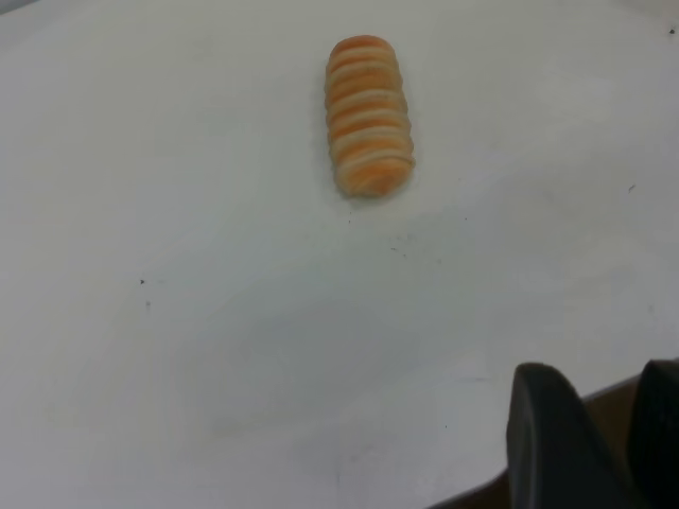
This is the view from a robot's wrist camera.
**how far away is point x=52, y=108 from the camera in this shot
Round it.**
~60 cm

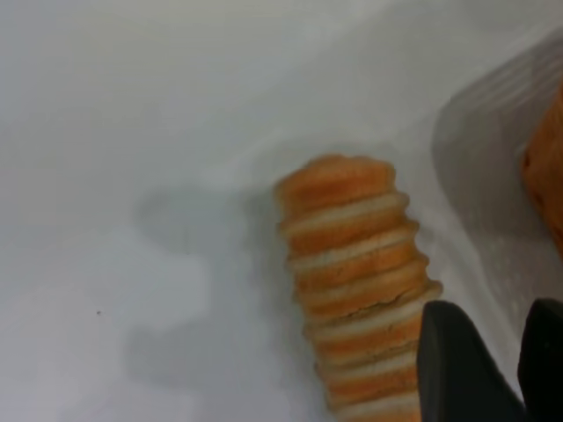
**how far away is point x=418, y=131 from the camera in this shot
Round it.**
~27 cm

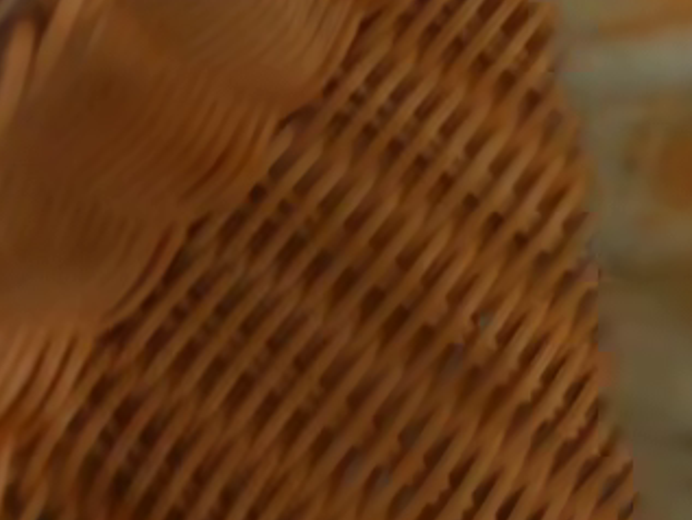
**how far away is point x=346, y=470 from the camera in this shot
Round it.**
~23 cm

